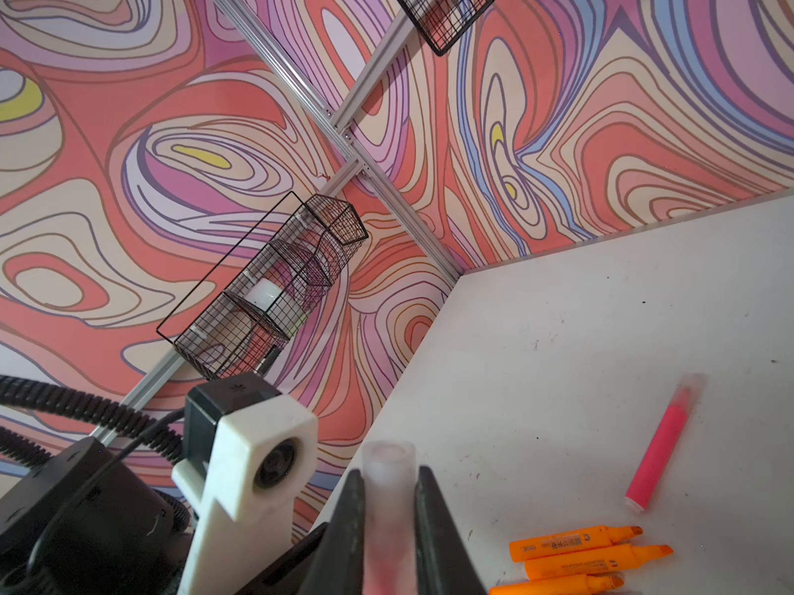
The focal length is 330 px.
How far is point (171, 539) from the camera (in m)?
0.182
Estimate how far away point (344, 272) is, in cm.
77.3
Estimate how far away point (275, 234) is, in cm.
69.4
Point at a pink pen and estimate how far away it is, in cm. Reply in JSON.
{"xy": [690, 387], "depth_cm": 32.0}
